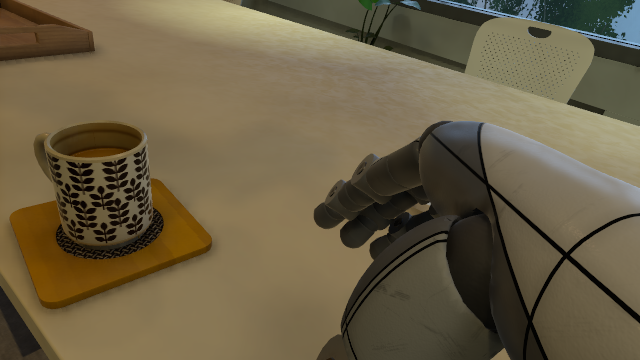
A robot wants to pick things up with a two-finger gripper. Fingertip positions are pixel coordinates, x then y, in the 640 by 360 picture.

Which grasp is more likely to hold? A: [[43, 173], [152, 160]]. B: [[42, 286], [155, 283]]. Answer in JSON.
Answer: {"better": "A", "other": "slips"}

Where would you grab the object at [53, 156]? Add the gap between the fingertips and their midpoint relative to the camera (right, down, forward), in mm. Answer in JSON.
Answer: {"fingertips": [[47, 183], [150, 157]], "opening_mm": 90, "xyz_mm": [-198, -10, 374]}

